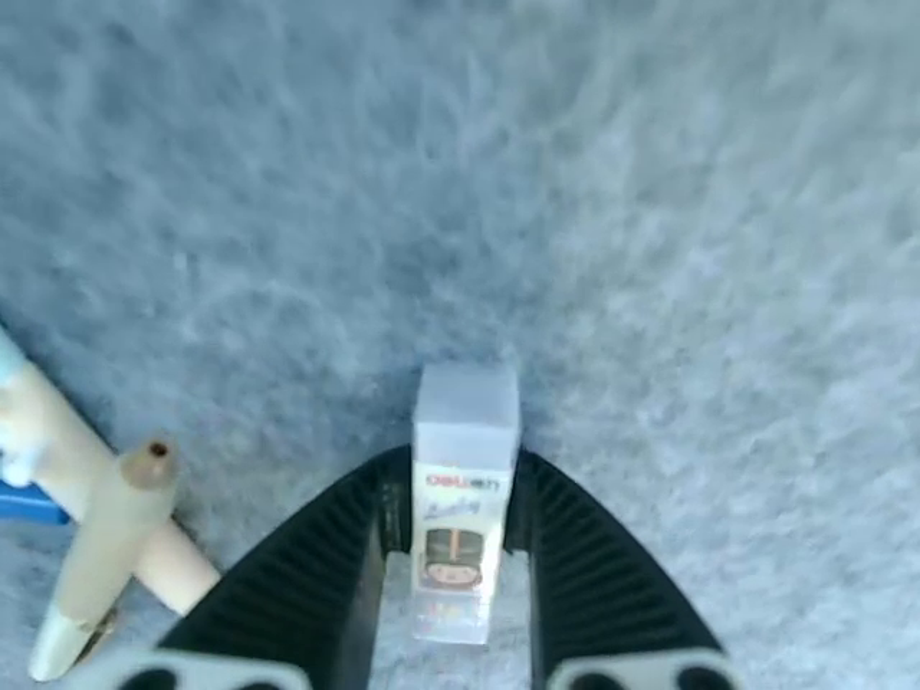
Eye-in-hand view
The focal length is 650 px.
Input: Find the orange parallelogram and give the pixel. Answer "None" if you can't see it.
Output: None
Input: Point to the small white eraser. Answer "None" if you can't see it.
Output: (463, 503)
